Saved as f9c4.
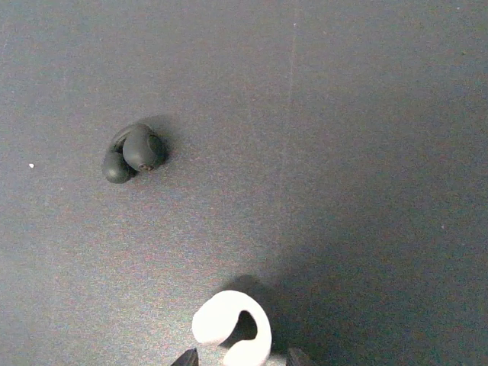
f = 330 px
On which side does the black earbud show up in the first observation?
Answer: left
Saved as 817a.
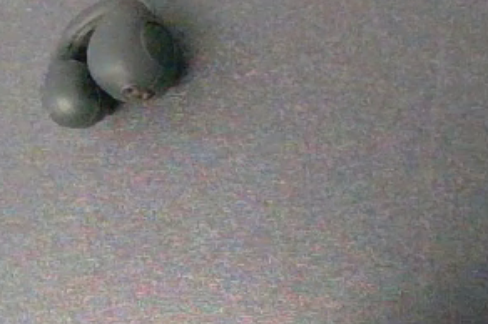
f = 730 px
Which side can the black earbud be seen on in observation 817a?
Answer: left
